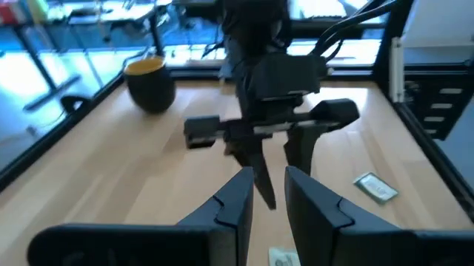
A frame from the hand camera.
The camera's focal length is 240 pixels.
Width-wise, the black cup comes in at 95 millimetres.
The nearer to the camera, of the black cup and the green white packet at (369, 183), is the green white packet.
